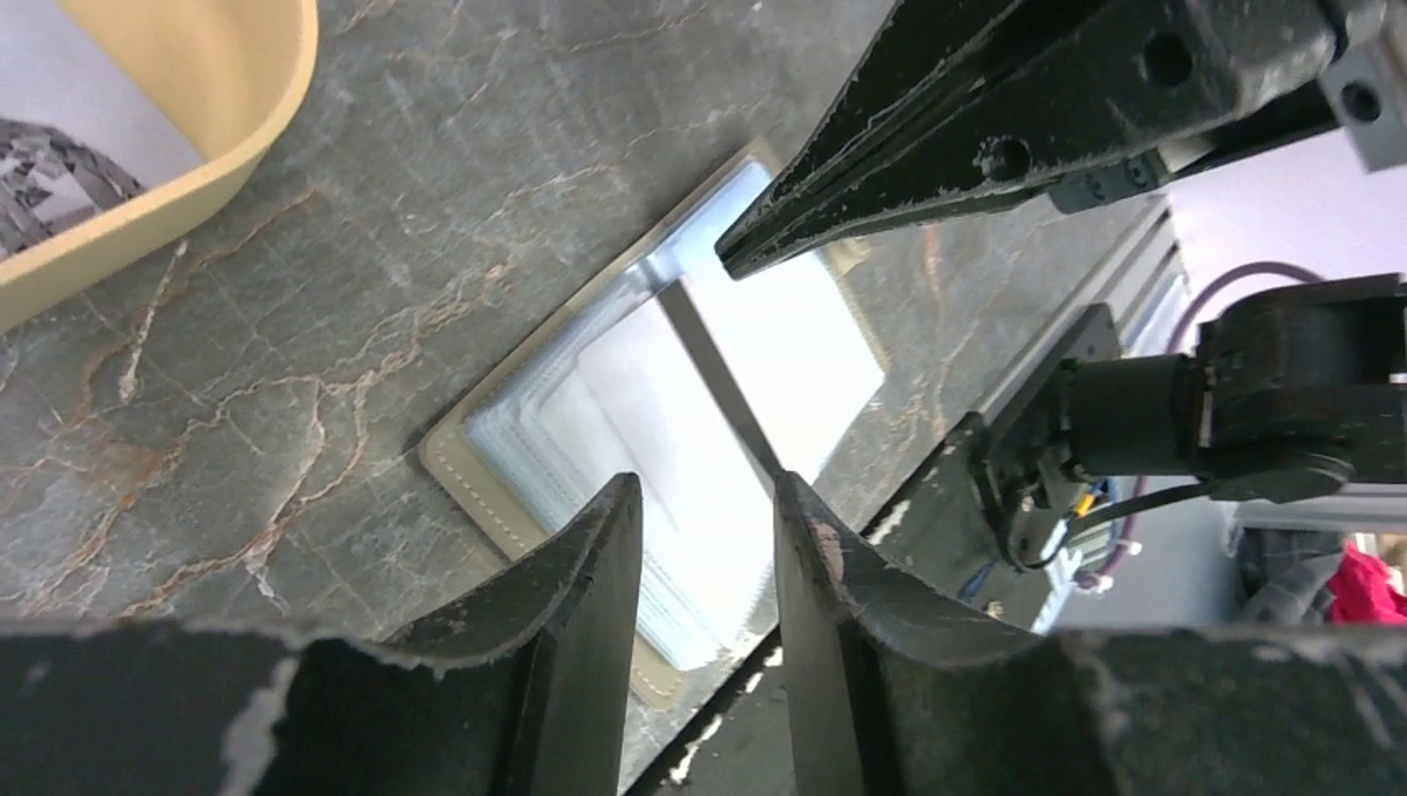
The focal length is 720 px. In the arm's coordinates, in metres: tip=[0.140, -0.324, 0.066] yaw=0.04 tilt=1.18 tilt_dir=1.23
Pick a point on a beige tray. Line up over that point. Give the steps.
Beige tray: at (218, 57)
Going straight down, the gripper lands at: (562, 495)
Error right in the picture: about -0.086 m
Error up in the picture: about 0.084 m
Picture right, in the arm's axes = (cos(yaw), sin(yaw)) = (cos(0.04), sin(0.04)) = (0.999, 0.040)
Picture up, in the arm's axes = (-sin(yaw), cos(yaw)) = (-0.040, 0.999)
Move = error right * picture right + error up * picture up = -0.086 * (0.999, 0.040) + 0.084 * (-0.040, 0.999) = (-0.089, 0.080) m
Target = tip + move = (0.140, -0.324) + (-0.089, 0.080) = (0.051, -0.244) m
Distance to move = sqrt((-0.089)^2 + 0.080^2) = 0.120 m
Already lined up (within 0.02 m)? 0.120 >= 0.02, so no
